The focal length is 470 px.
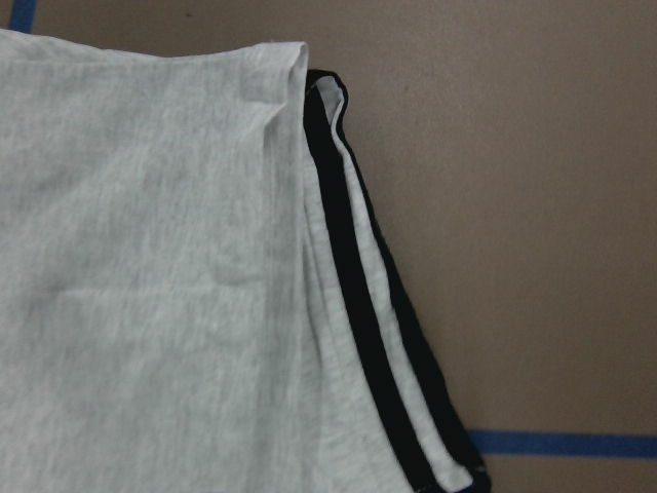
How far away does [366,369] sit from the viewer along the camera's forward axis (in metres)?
0.196

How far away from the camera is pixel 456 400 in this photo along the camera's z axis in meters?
0.200

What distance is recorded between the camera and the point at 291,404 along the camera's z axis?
189mm

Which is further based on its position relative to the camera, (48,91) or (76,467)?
(48,91)

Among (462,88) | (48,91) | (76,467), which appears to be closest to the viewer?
(76,467)

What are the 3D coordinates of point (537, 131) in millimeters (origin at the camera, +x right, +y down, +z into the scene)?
(98, -53, 224)

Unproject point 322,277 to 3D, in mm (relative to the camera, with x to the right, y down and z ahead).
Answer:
(-3, 14, 201)

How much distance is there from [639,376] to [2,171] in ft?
0.930

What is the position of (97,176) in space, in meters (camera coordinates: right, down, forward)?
(-0.096, -0.028, 0.195)

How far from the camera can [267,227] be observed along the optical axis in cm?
19.6

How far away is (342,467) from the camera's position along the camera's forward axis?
189mm

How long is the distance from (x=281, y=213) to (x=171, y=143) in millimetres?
57

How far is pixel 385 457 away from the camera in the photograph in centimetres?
19.1

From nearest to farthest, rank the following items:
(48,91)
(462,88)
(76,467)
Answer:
(76,467) < (48,91) < (462,88)

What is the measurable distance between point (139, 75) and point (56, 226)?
0.242 ft

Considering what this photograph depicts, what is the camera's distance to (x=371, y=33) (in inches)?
8.96

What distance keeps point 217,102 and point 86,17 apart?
3.02 inches

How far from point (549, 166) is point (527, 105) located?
0.032 metres

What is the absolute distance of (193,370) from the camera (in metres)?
0.186

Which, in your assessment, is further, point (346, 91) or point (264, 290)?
point (346, 91)

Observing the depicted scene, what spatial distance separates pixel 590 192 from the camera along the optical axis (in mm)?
223

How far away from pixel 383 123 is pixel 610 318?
0.135 m
